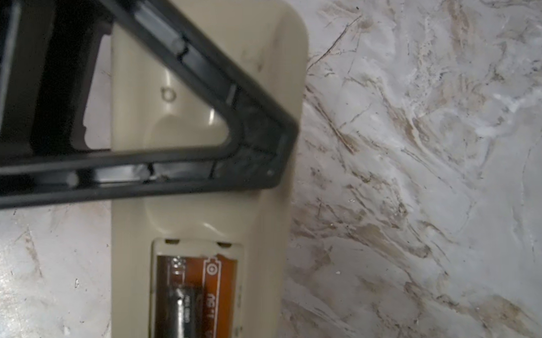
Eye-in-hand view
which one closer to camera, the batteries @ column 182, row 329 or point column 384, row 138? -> the batteries @ column 182, row 329
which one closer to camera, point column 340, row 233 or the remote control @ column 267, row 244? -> the remote control @ column 267, row 244
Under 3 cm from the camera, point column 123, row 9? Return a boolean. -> false
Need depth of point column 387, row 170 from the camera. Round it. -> 33 cm
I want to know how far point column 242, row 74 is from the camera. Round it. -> 7 cm
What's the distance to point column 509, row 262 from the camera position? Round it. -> 34 cm
